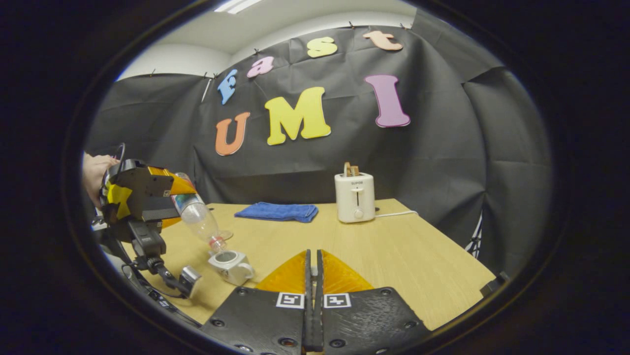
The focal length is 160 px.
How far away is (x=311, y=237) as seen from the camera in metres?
0.418

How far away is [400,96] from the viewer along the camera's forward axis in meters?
0.524

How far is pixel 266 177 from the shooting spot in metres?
0.824

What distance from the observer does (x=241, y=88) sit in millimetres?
882

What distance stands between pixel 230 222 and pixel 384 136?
2.516 feet

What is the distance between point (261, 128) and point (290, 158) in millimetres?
297

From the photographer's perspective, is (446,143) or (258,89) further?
(258,89)

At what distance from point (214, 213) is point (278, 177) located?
1.384 feet

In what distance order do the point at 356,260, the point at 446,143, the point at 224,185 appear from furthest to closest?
the point at 224,185 → the point at 446,143 → the point at 356,260

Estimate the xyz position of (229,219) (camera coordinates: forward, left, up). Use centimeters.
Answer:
(60.1, 38.6, -18.7)

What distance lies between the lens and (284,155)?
31.07 inches

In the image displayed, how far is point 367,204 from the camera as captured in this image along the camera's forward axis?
0.471 metres

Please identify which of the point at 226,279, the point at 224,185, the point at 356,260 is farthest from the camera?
the point at 224,185

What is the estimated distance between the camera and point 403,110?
1.756ft

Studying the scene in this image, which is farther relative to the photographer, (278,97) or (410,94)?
(278,97)

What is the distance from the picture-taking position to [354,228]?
44.4 cm

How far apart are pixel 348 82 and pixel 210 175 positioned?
44.36 inches

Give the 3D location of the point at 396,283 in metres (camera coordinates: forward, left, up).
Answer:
(0.175, -0.126, -0.183)

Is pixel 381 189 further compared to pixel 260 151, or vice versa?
pixel 260 151

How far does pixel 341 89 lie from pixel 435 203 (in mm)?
759

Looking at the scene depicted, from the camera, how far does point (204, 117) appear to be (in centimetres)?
98.2

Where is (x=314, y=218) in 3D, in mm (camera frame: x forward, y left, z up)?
(579, 8, -156)

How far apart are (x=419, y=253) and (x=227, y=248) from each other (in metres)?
0.465
